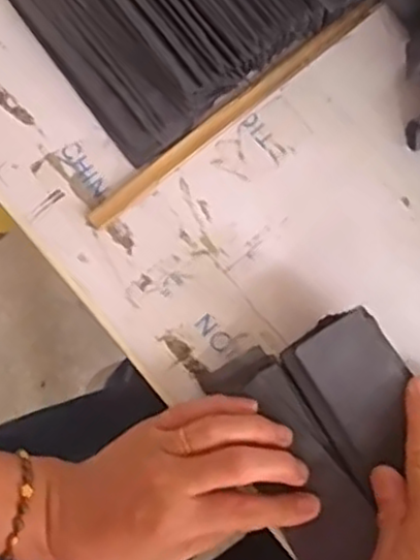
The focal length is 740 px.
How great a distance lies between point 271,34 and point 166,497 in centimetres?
28.1

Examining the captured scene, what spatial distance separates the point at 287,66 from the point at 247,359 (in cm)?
19.8

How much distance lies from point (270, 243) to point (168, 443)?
14.1 centimetres

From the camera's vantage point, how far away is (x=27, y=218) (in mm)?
474

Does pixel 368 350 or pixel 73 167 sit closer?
pixel 368 350

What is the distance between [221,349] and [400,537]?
14.4 cm

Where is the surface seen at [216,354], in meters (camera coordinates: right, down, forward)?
(0.004, 0.046, 0.463)

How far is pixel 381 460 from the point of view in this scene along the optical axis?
0.43 metres

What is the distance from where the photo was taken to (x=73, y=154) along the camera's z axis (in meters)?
0.48

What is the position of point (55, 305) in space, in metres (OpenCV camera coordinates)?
(-0.250, 0.040, 1.191)

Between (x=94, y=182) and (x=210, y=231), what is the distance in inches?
3.23

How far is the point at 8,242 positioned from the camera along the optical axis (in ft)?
4.04

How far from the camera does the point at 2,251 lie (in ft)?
4.04

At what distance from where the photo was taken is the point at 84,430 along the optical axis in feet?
1.85

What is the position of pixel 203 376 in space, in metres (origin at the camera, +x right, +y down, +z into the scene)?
(-0.004, 0.058, 0.458)

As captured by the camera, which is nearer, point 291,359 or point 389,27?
point 291,359

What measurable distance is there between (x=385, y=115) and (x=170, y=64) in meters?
0.15

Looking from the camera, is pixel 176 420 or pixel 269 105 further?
pixel 269 105

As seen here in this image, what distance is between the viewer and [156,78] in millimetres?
476

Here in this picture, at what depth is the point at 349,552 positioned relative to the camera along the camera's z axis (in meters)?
0.43

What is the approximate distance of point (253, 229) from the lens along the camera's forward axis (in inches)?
18.79
